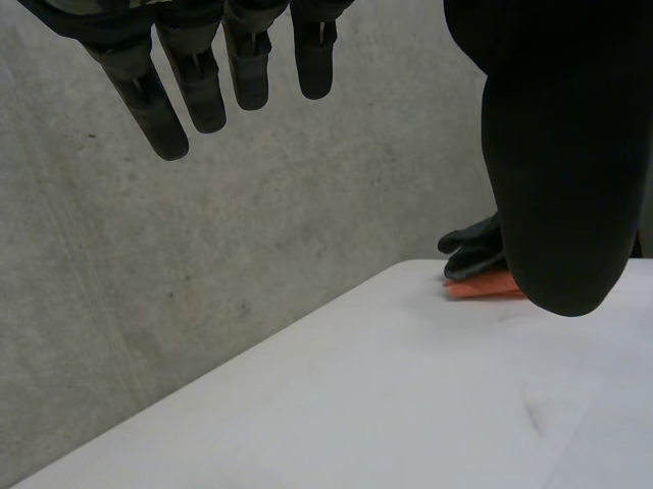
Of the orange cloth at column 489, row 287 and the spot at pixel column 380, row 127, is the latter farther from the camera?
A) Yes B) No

A) Yes

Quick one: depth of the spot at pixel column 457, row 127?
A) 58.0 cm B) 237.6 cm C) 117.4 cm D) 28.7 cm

C) 117.4 cm

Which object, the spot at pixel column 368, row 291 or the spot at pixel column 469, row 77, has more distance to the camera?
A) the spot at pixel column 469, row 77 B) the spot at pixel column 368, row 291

A) the spot at pixel column 469, row 77

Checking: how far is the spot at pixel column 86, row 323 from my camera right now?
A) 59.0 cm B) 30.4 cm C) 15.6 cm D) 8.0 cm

A) 59.0 cm

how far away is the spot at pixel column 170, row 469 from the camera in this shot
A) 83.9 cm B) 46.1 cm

B) 46.1 cm

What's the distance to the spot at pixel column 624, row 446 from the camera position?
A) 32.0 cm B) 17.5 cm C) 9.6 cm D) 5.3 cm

A) 32.0 cm

